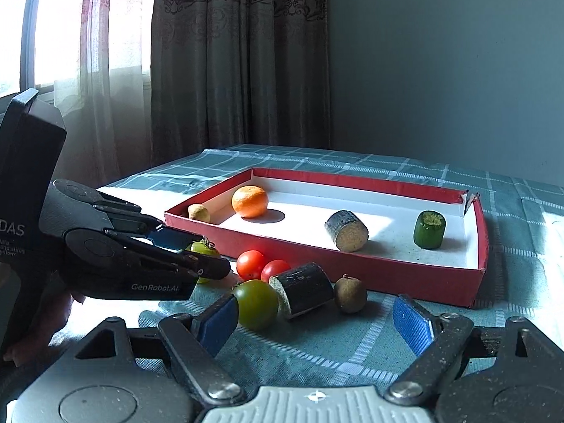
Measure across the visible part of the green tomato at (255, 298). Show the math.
Physical size ≈ 3.4 cm
Edges: (252, 280), (262, 329)
Size in the image = √((262 - 252)² + (329 - 280)²) = 50 px
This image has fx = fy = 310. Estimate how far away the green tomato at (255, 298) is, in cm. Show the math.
Distance from the camera = focal length · physical size / size in the image = 310 · 3.4 / 50 = 21.1 cm
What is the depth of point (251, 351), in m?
0.181
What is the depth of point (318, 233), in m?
0.339
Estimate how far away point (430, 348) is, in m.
0.072
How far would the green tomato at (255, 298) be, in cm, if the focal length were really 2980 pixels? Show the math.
Distance from the camera = focal length · physical size / size in the image = 2980 · 3.4 / 50 = 202.6 cm
